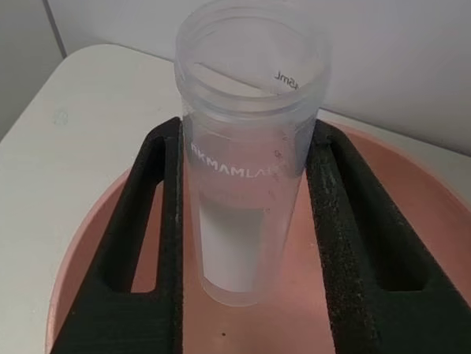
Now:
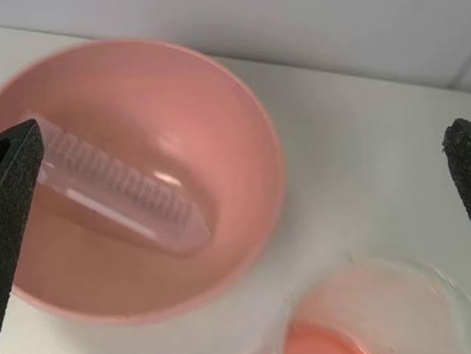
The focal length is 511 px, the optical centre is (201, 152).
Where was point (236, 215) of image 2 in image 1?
out of view
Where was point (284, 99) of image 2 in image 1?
out of view
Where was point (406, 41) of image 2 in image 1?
out of view
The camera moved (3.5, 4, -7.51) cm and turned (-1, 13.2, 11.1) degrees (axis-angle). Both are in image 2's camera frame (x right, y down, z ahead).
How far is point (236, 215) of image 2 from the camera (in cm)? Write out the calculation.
Match in image 1: out of view, so can't triangulate
Depth by eye ~ 27.6 cm
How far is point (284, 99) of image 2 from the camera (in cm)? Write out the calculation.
Match in image 1: out of view, so can't triangulate
Depth by eye ~ 35.6 cm
